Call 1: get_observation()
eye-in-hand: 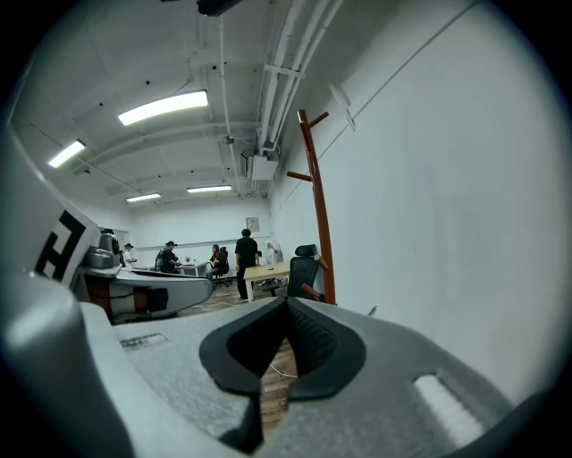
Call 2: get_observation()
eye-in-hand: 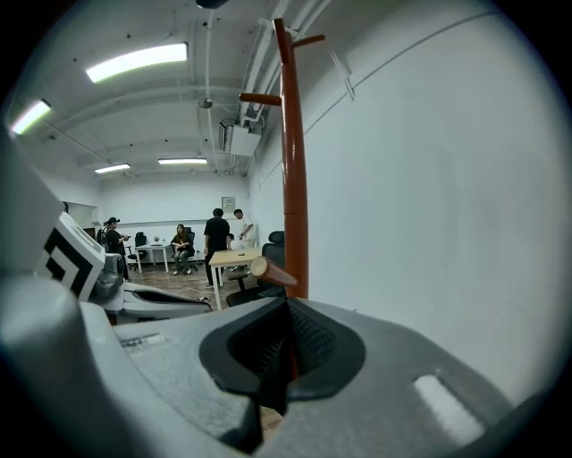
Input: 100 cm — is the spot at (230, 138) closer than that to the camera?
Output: no
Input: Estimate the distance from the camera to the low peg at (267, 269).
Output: ~10 cm
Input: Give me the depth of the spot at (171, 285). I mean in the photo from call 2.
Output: ~234 cm
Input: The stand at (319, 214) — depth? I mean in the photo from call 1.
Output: ~40 cm
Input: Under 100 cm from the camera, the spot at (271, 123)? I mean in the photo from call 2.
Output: no
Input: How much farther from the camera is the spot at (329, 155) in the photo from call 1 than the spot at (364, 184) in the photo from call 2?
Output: 59 cm
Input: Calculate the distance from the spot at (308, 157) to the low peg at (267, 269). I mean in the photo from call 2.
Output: ~136 cm
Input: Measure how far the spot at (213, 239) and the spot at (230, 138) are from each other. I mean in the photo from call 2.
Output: ~197 cm
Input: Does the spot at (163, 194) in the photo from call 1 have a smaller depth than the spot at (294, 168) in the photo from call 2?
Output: no
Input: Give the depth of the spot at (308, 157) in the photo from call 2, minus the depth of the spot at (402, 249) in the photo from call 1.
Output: 55 cm
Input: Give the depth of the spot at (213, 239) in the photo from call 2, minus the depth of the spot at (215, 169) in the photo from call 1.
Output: -102 cm
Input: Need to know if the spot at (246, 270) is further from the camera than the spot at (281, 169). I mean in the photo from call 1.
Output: no
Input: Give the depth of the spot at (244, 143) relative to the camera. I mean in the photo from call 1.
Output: ~269 cm
